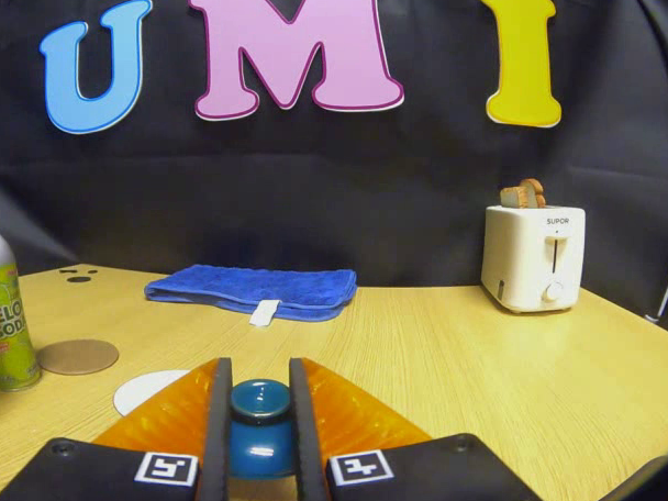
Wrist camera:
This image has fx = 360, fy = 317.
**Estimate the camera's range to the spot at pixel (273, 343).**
Estimated at 44 cm.

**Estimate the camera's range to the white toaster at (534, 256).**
Estimated at 43 cm.

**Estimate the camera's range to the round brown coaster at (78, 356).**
Estimated at 32 cm.

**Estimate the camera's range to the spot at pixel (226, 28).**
Estimated at 53 cm.

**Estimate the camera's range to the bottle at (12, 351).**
Estimated at 20 cm.

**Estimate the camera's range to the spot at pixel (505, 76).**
Estimated at 50 cm.

